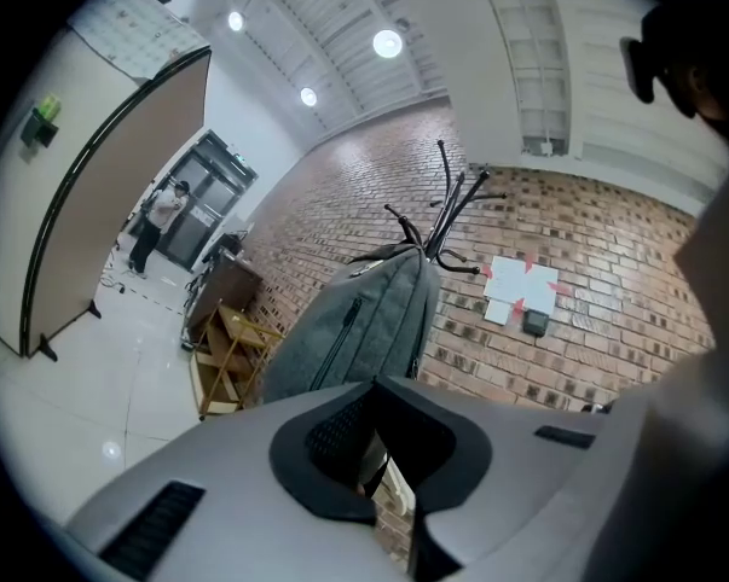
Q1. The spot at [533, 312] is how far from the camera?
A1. 536 mm

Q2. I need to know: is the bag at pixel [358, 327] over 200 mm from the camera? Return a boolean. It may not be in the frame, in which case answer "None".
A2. true

